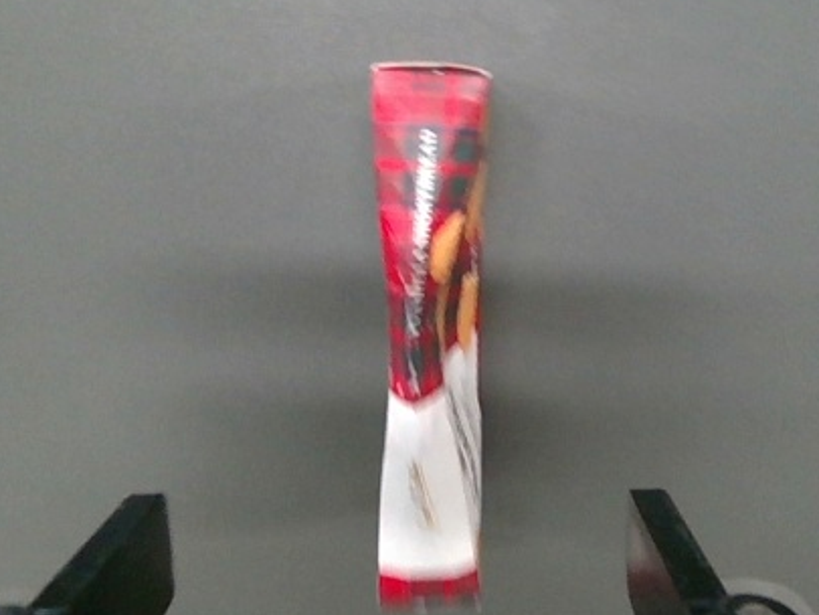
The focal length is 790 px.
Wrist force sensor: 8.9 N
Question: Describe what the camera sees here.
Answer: A narrow package with a red tartan pattern and a white section stands out against a plain grey surface. Pictures of golden-brown food run along its right side. Dark gripper fingers show at the lower left and lower right corners.

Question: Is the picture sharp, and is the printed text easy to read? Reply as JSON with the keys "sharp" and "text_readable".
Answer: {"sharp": false, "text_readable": false}

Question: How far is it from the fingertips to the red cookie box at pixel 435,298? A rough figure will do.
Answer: 5 in from the fingertips.

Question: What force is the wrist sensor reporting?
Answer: 8.9 N

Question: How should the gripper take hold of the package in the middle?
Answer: Close the fingers gently across its narrow width so the packaging isn't crushed.

